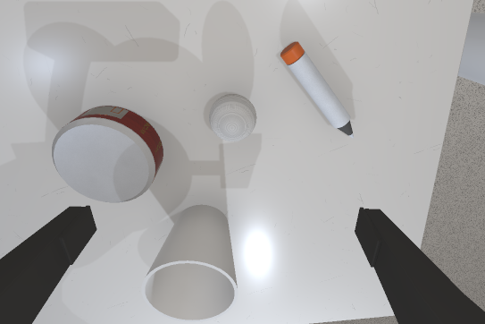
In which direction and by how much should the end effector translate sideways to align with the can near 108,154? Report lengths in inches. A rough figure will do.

Left: 4 inches.

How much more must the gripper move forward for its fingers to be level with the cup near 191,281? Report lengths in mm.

Approx. 103 millimeters.

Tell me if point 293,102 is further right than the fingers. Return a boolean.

True

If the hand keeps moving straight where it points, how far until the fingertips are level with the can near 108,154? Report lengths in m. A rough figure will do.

Approx. 0.11 meters.

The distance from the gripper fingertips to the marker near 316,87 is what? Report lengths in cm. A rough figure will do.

Approx. 14 centimeters.

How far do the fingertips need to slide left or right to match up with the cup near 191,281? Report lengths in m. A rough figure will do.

Left: 0.05 meters.

